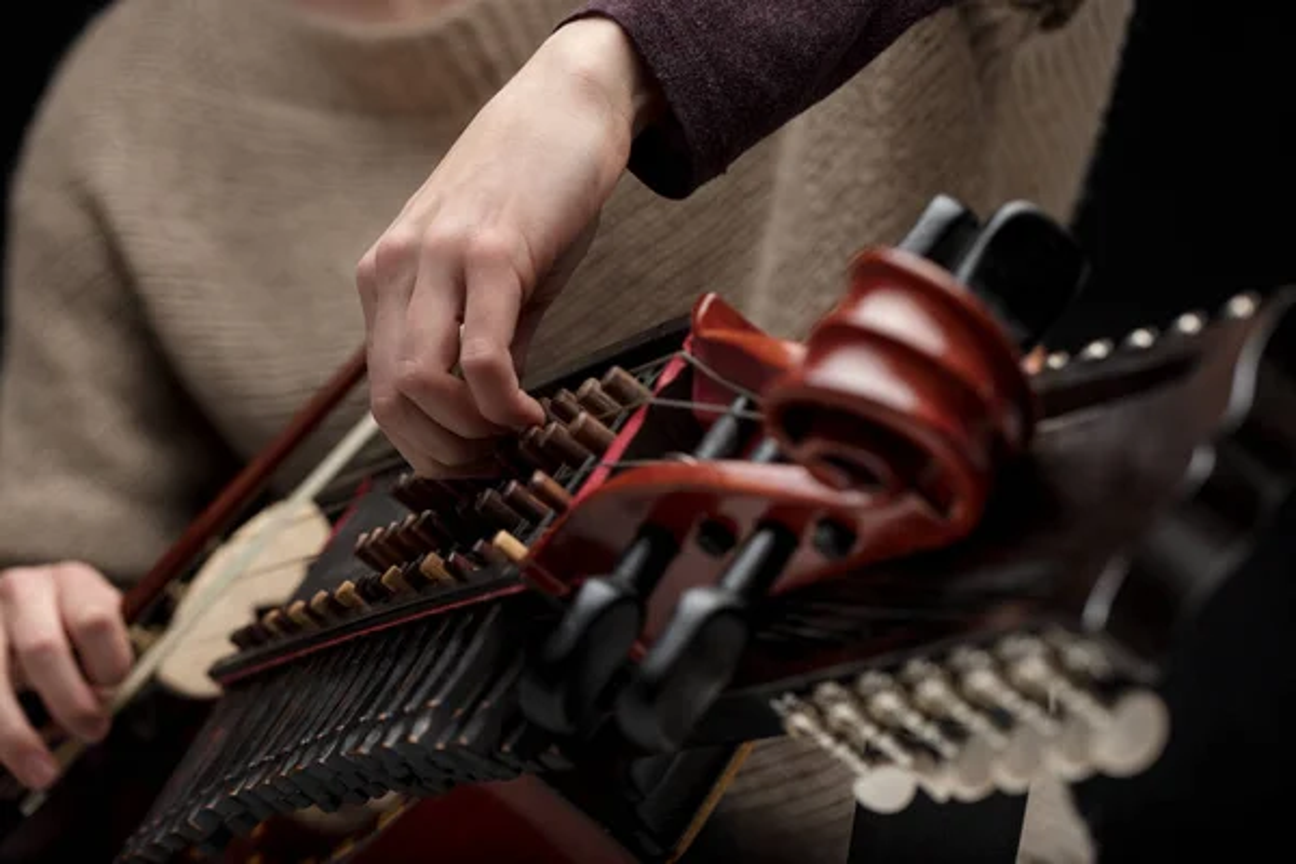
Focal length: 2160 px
Of the row of wooden keys at 469,510 and the curved red wooden arm at 837,430, the lower depth value goes to the curved red wooden arm.
Measured in 3D, the distance from the row of tuning pegs at 981,722 to the row of wooden keys at 469,510 is 255 millimeters.
